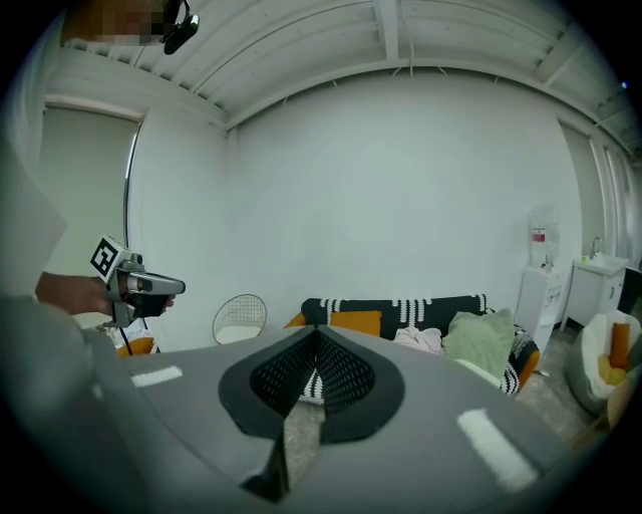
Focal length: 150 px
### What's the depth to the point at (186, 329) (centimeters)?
Roughly 95.1 centimeters from the viewpoint.

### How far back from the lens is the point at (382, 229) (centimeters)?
It's roughly 108.9 centimeters from the lens.

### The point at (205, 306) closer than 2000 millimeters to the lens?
yes

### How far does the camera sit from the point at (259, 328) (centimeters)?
The depth is 121.2 centimeters.

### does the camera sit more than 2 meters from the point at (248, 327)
no

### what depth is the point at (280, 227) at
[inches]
It's roughly 56.1 inches from the lens.

